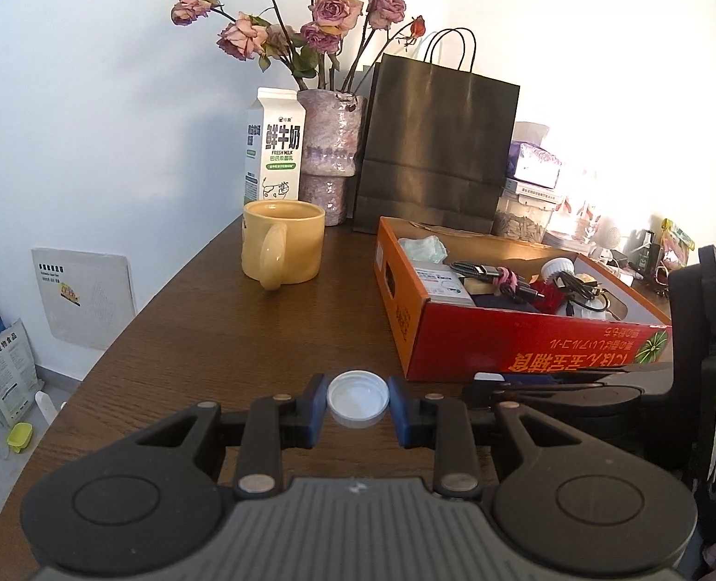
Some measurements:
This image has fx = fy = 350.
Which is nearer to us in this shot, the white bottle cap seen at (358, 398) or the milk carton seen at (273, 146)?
The white bottle cap, it seems.

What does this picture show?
It shows a robot gripper holding a small round white item in front of a wooden table with a mug, a milk carton, flowers, a bag and a box of odds and ends.

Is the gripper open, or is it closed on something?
Closed on a round white object

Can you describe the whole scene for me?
A black gripper is in front of a dark wooden table, with a round white object between its fingertips. On the table are a yellow mug, a milk carton, a vase of pink flowers, a dark paper bag and an open red box filled with cables and other odds and ends. The wall behind is pale, and more items are gathered at the far right of the table.

